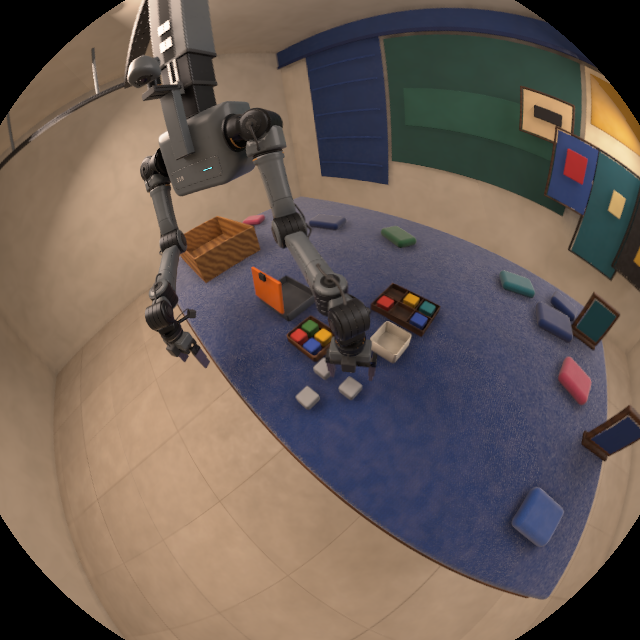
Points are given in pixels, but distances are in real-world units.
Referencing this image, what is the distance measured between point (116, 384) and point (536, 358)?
308.6 cm

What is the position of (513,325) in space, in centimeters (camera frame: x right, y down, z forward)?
(78.6, 2.2, 68.1)

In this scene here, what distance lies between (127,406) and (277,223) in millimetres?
2081

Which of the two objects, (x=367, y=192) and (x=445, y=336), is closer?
(x=445, y=336)

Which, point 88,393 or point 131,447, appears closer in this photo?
point 131,447

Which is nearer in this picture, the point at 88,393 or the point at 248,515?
the point at 248,515

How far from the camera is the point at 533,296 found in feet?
2.42

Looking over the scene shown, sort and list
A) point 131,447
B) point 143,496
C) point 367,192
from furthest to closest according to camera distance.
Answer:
point 367,192 → point 131,447 → point 143,496

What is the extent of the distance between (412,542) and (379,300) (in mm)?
774

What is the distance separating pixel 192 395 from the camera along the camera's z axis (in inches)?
57.76

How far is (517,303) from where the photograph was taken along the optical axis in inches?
29.68

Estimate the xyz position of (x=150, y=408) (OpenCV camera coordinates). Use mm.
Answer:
(-1393, 728, 1391)

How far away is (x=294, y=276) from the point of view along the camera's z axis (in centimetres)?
102.6

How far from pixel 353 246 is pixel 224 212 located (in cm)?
281.2

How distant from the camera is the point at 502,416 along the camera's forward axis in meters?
0.47

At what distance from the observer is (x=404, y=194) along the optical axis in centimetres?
252.6

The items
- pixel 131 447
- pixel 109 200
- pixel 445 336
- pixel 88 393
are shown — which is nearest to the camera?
pixel 445 336

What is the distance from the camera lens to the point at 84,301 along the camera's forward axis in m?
1.89

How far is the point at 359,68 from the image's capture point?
1493 millimetres

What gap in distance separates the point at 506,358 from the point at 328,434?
657mm

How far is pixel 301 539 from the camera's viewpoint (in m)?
0.79

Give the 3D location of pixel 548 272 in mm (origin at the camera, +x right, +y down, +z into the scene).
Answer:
(2624, -546, 1598)

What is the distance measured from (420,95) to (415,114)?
260 millimetres
